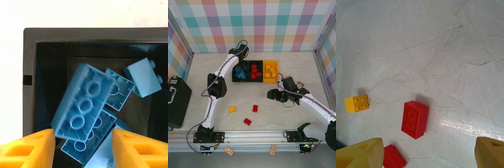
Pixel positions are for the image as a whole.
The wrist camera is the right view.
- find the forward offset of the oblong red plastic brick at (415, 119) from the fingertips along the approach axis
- 116 mm
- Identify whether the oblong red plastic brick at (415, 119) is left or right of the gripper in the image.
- left
